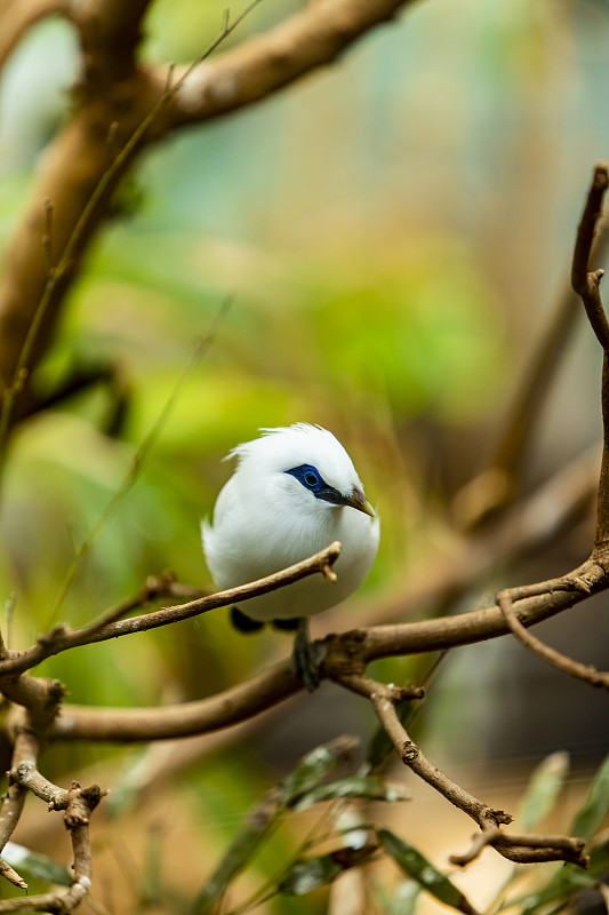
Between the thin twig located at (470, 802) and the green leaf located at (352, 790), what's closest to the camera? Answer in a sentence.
From the camera's viewpoint, the closer of the thin twig located at (470, 802) and the green leaf located at (352, 790) is the thin twig.
